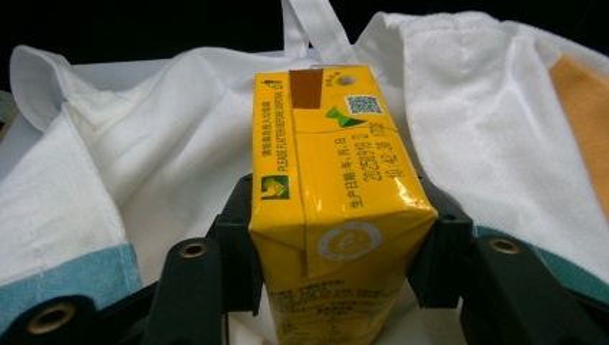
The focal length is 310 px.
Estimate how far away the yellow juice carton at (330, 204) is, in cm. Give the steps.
Actual size ≈ 3.8 cm
Endpoints: (253, 204), (430, 204)
Size in pixels = 430 - 253 = 177 px
Distance = focal length × actual size / size in pixels = 310 × 3.8 / 177 = 6.7 cm
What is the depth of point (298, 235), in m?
0.064
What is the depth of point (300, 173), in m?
0.071
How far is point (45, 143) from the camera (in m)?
0.123
